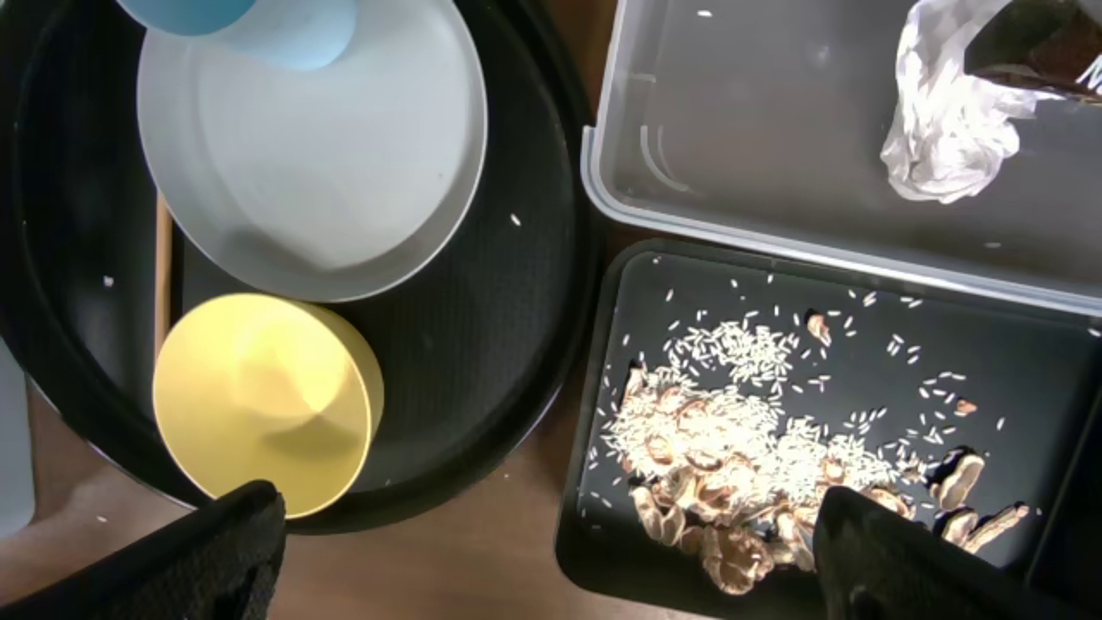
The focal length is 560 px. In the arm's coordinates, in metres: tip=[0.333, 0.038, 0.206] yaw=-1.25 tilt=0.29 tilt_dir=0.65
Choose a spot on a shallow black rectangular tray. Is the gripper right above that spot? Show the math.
Shallow black rectangular tray: at (606, 515)
Where the gripper would land: (585, 314)
Error right in the picture ≈ 0.014 m
Error up in the picture ≈ -0.120 m
Picture right, in the arm's axes = (cos(yaw), sin(yaw)) = (cos(-1.25), sin(-1.25)) = (0.315, -0.949)
Picture up, in the arm's axes = (-sin(yaw), cos(yaw)) = (0.949, 0.315)
Move = error right * picture right + error up * picture up = 0.014 * (0.315, -0.949) + (-0.120) * (0.949, 0.315) = (-0.109, -0.051) m
Target = tip + move = (0.333, 0.038) + (-0.109, -0.051) = (0.224, -0.013) m
Distance to move = sqrt((-0.109)^2 + (-0.051)^2) = 0.120 m
Lined up (within 0.02 m)? 0.120 >= 0.02, so no
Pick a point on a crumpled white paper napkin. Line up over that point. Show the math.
Crumpled white paper napkin: at (939, 112)
Where the gripper would land: (585, 314)
Error right in the picture ≈ 0.145 m
Error up in the picture ≈ 0.094 m
Picture right, in the arm's axes = (cos(yaw), sin(yaw)) = (cos(-1.25), sin(-1.25)) = (0.315, -0.949)
Picture up, in the arm's axes = (-sin(yaw), cos(yaw)) = (0.949, 0.315)
Move = error right * picture right + error up * picture up = 0.145 * (0.315, -0.949) + 0.094 * (0.949, 0.315) = (0.135, -0.108) m
Target = tip + move = (0.333, 0.038) + (0.135, -0.108) = (0.468, -0.070) m
Distance to move = sqrt(0.135^2 + (-0.108)^2) = 0.173 m
Lined up to begin with (within 0.02 m)? 0.173 >= 0.02, so no
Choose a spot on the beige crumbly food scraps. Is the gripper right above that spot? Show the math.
Beige crumbly food scraps: at (756, 457)
Where the gripper would land: (585, 314)
Error right in the picture ≈ 0.095 m
Error up in the picture ≈ -0.078 m
Picture right, in the arm's axes = (cos(yaw), sin(yaw)) = (cos(-1.25), sin(-1.25)) = (0.315, -0.949)
Picture up, in the arm's axes = (-sin(yaw), cos(yaw)) = (0.949, 0.315)
Move = error right * picture right + error up * picture up = 0.095 * (0.315, -0.949) + (-0.078) * (0.949, 0.315) = (-0.044, -0.115) m
Target = tip + move = (0.333, 0.038) + (-0.044, -0.115) = (0.289, -0.077) m
Distance to move = sqrt((-0.044)^2 + (-0.115)^2) = 0.123 m
Lined up (within 0.02 m)? 0.123 >= 0.02, so no
